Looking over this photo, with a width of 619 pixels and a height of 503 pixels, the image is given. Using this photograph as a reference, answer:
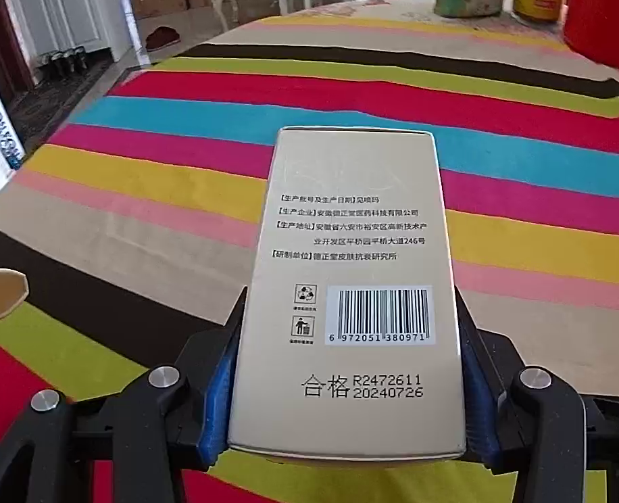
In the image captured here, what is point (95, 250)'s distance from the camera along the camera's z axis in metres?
0.301

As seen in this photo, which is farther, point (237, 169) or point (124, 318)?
point (237, 169)

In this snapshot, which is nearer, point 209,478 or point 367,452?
point 367,452

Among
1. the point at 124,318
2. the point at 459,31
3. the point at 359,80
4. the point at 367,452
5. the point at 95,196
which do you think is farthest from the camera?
the point at 459,31

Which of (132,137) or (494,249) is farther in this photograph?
(132,137)

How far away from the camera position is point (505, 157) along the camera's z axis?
0.316 metres

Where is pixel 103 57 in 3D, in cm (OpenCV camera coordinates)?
(-162.0, -140.1, 265.4)

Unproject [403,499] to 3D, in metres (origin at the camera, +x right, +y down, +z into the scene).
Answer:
(0.041, 0.121, 0.172)

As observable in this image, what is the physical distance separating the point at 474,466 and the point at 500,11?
646mm

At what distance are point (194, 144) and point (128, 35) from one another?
10.069ft

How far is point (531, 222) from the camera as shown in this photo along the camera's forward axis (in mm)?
269

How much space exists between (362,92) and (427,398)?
377 millimetres

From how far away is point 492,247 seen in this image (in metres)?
0.260

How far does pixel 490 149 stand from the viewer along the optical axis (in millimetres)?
325

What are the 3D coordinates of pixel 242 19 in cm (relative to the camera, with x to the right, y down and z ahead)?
(-52.9, -168.5, 271.1)

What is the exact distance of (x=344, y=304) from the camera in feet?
0.324

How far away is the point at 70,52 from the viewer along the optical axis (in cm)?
249.1

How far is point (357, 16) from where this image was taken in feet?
1.842

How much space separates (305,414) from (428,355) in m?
0.030

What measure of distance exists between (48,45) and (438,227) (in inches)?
136.41

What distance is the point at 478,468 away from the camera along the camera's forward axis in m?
0.175

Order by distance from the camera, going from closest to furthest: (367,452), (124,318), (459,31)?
1. (367,452)
2. (124,318)
3. (459,31)

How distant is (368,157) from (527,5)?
0.589 metres
